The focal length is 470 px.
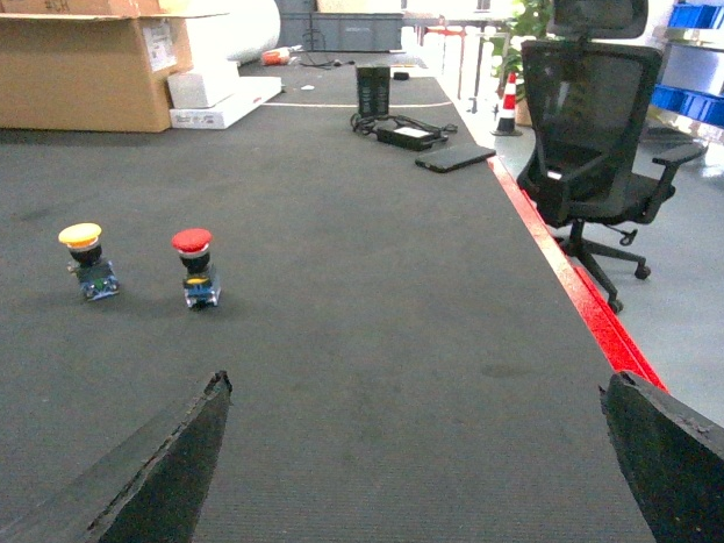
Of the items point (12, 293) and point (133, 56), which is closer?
point (12, 293)

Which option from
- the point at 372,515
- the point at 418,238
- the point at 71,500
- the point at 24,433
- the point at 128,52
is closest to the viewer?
the point at 71,500

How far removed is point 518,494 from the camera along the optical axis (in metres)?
0.314

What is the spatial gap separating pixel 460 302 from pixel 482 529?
26.2 centimetres

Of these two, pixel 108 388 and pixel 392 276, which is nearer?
pixel 108 388

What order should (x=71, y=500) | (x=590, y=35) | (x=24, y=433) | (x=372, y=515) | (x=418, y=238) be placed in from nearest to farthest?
(x=71, y=500), (x=372, y=515), (x=24, y=433), (x=418, y=238), (x=590, y=35)

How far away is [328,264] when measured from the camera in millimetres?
593

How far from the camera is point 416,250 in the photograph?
2.069 ft

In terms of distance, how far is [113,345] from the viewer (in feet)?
1.476

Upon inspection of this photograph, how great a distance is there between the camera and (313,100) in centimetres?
152.2

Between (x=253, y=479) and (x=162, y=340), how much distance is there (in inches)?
7.62

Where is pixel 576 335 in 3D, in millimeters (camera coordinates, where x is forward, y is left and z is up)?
(466, -217, -65)

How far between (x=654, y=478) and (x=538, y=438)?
0.295 metres

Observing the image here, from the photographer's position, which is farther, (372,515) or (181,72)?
(181,72)

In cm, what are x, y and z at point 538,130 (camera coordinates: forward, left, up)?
(178.8, -67.8, 54.1)

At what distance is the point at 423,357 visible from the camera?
435 millimetres

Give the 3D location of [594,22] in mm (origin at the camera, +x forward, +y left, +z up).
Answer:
(1458, -728, 781)

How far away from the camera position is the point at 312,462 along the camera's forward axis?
337 millimetres

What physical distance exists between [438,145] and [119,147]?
2.333ft

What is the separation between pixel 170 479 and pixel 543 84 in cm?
186.9

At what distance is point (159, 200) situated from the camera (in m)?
0.781

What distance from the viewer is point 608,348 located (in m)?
0.450

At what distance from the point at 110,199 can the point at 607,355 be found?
0.764 metres
